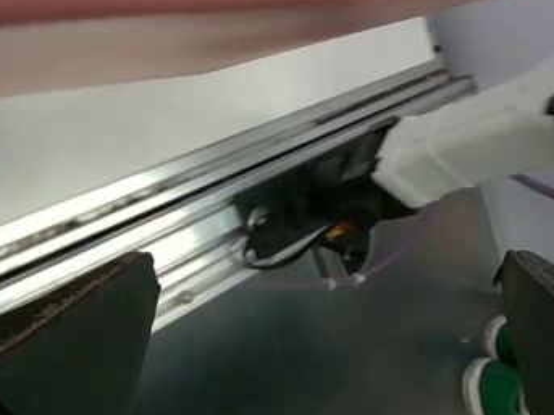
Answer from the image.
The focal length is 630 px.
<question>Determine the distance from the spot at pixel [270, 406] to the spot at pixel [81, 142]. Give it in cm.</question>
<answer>30.3 cm</answer>
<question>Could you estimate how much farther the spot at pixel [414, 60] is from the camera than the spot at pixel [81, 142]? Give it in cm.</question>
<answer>23.5 cm</answer>
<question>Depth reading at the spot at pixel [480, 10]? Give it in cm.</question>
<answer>75.8 cm</answer>
